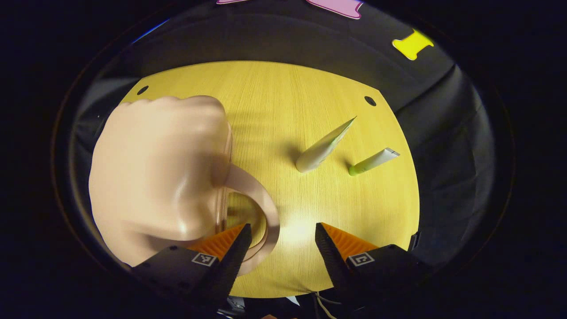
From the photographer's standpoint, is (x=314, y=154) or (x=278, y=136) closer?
(x=314, y=154)

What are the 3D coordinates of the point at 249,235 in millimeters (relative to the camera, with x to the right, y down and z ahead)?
(-36, 91, 132)

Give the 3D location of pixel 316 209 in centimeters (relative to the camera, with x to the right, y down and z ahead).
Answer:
(6.4, 10.1, 24.5)

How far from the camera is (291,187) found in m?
0.25

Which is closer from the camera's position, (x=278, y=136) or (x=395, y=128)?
(x=278, y=136)

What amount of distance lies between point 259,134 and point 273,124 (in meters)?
0.04

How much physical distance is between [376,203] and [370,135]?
20.6 centimetres

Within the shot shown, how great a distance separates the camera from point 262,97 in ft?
0.97

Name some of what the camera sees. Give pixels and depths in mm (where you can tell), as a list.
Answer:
- larger pale tube (324,146)
- pink suitcase (159,172)
- thinner green-capped tube (372,161): 220 mm

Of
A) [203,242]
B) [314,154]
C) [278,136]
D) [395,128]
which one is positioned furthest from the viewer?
[395,128]

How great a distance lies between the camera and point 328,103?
33.6 centimetres

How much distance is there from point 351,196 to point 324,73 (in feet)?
1.48

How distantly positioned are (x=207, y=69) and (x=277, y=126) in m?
0.32

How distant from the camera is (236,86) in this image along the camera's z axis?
0.29 m

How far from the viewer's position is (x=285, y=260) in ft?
0.66

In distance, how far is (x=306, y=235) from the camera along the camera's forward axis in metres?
0.23

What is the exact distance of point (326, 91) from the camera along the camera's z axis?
1.152 feet

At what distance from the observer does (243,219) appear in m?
0.22
